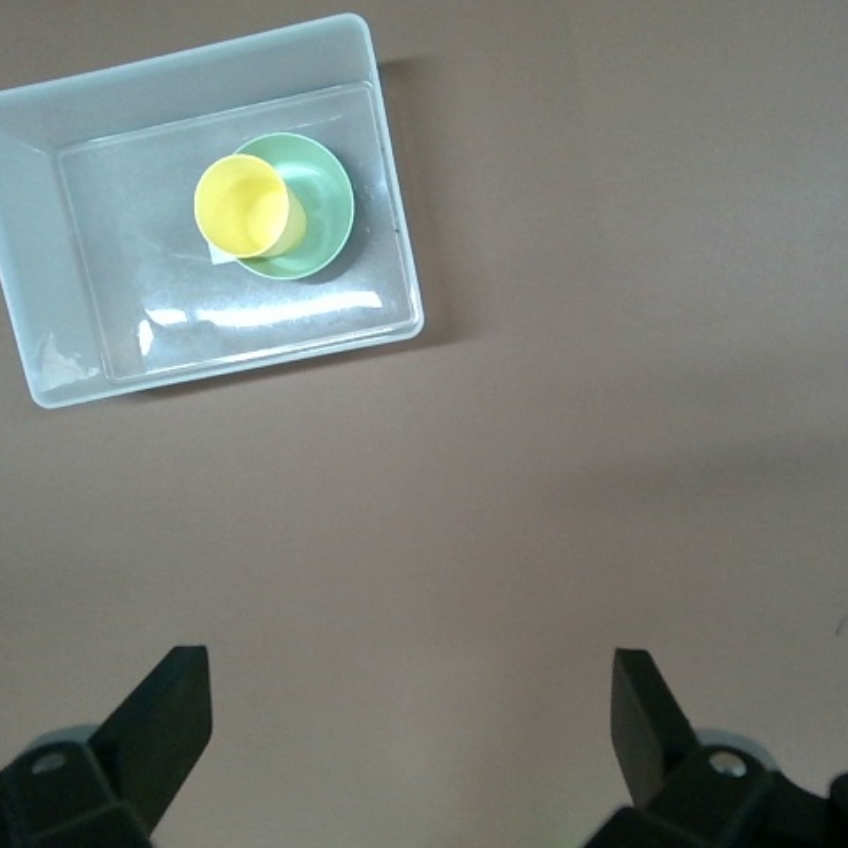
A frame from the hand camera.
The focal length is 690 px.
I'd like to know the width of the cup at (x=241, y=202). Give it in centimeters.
The cup at (x=241, y=202): about 8.0 cm.
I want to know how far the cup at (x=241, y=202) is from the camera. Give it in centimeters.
The cup at (x=241, y=202) sits about 56.9 cm away.
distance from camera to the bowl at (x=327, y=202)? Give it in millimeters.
That's 611 mm.
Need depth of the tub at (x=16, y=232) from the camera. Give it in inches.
Estimated at 21.7 in.
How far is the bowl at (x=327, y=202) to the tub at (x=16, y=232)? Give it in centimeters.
It comes to 25.3 cm.
